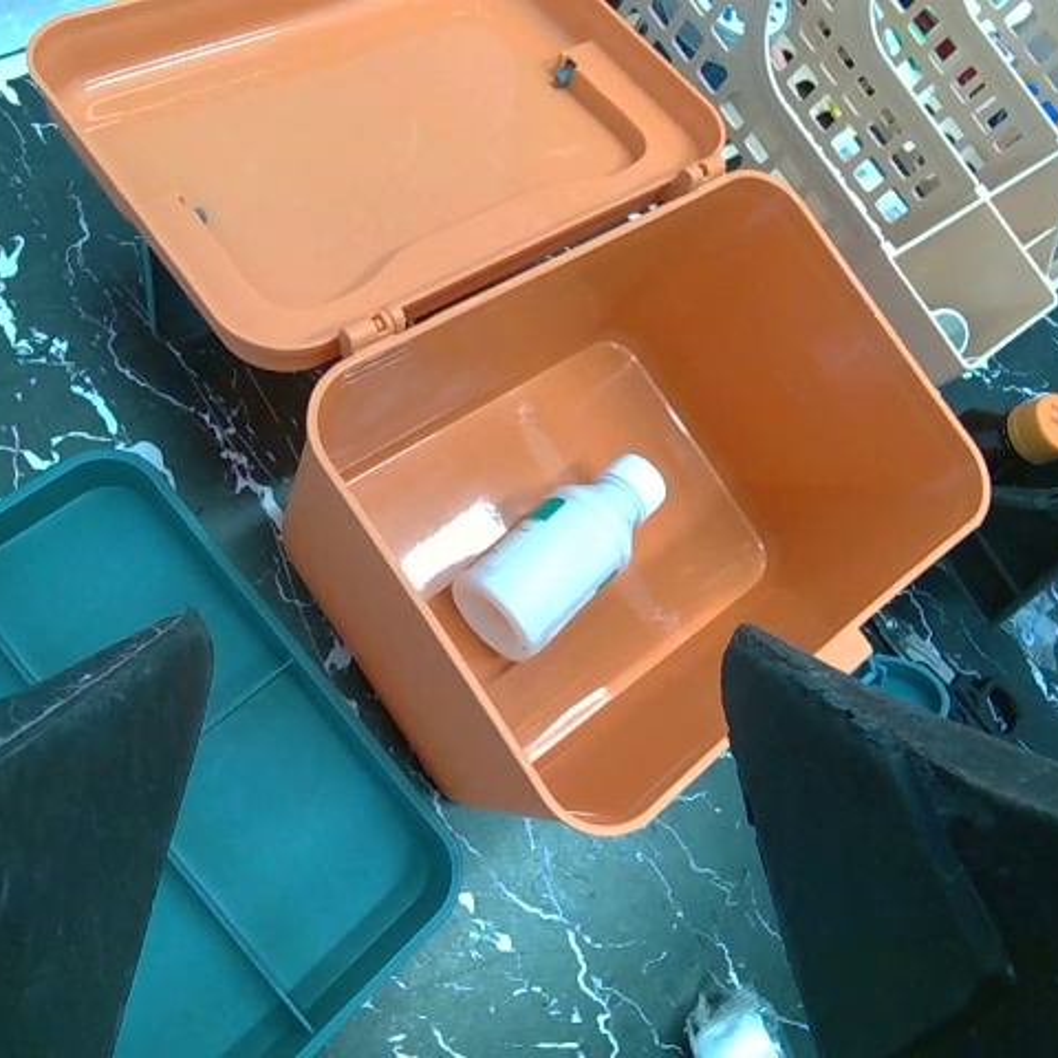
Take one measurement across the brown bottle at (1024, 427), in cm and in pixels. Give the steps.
Physical size ≈ 2.7 cm
Edges: (1018, 406), (1034, 463)
Size in pixels = √((1034 - 1018)² + (463 - 406)²) = 59 px
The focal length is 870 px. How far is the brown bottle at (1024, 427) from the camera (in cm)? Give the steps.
Depth = focal length × physical size / size in pixels = 870 × 2.7 / 59 = 39.8 cm
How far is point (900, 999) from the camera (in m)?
0.087
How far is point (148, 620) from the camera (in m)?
0.331
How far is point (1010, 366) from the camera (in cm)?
52.4
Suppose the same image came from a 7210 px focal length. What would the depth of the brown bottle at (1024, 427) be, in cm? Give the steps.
Depth = focal length × physical size / size in pixels = 7210 × 2.7 / 59 = 329.9 cm
